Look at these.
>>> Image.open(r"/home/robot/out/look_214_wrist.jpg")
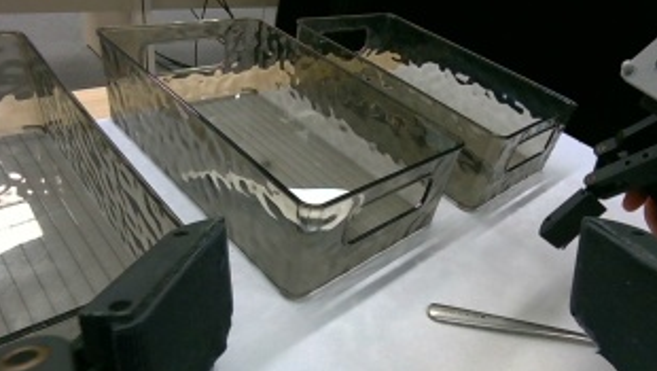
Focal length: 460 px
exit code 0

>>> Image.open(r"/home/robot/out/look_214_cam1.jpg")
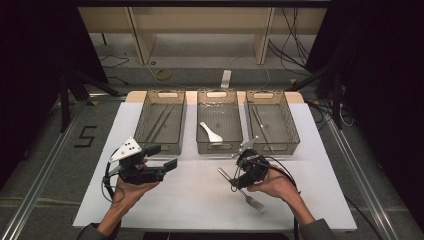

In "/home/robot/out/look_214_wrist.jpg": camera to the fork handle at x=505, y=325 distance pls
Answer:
29.0 cm.
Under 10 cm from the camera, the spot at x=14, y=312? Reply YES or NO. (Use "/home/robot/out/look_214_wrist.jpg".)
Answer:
NO.
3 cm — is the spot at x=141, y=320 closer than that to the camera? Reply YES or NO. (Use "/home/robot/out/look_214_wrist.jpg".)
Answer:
NO.
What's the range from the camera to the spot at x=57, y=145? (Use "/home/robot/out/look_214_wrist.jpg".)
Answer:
36.0 cm.
